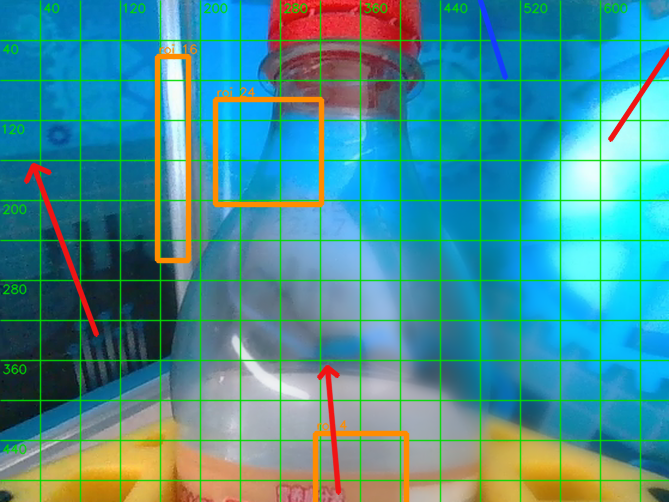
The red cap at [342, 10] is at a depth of 85 millimeters.
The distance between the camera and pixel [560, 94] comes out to 371 millimeters.
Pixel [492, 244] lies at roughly 440 millimeters from the camera.
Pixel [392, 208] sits 81 millimeters from the camera.
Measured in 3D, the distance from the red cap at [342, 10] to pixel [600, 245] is 362 millimeters.
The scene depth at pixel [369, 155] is 84 millimeters.
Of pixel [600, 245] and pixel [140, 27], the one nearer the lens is pixel [600, 245].
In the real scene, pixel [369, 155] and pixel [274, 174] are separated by 17 millimeters, point to point.
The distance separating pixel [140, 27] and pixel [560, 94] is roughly 532 millimeters.
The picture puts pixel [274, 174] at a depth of 85 millimeters.
